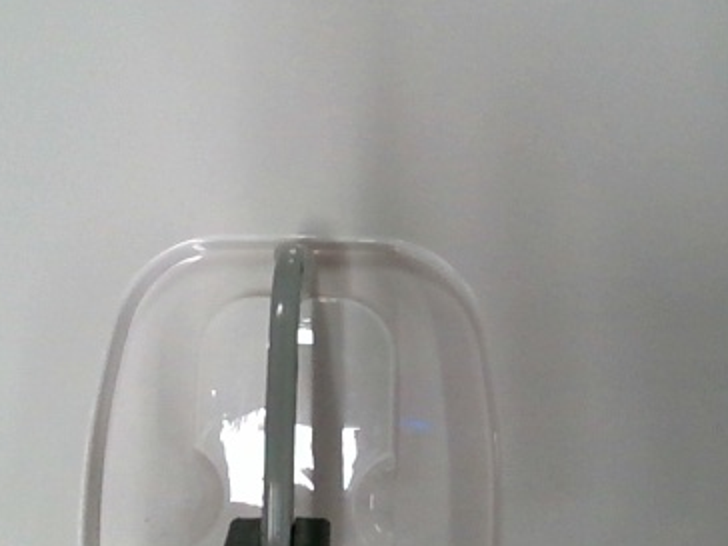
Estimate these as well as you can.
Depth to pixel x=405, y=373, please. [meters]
about 0.187 m

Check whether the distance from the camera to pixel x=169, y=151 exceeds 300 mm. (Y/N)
N

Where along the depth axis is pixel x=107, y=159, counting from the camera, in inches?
about 7.5 in

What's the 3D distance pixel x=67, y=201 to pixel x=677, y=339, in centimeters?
about 15.0 cm

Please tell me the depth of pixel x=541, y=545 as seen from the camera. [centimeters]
about 17.6 cm

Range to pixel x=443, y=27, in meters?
about 0.197 m

